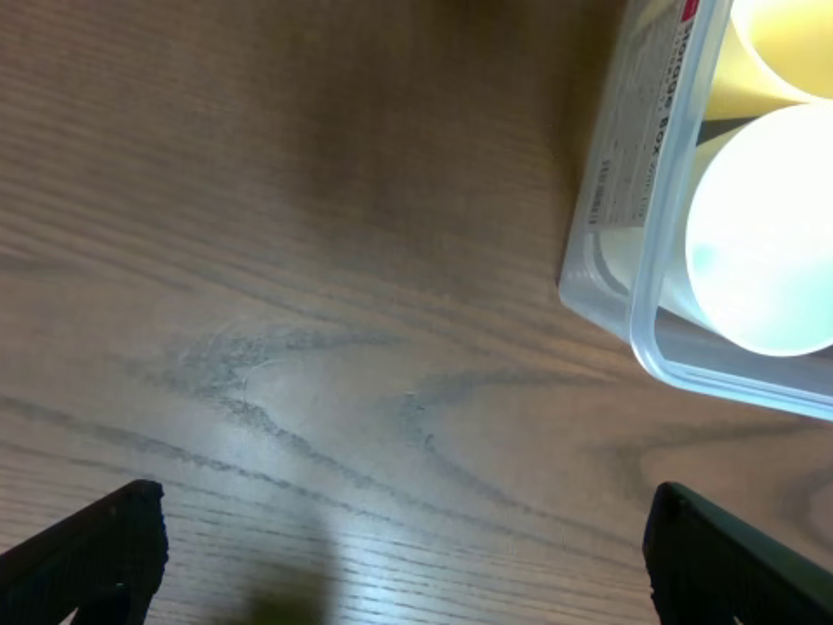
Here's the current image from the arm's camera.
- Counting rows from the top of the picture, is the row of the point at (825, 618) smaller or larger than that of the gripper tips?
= larger
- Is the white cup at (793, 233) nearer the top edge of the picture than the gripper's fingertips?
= yes
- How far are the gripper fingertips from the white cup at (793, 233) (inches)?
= 6.7
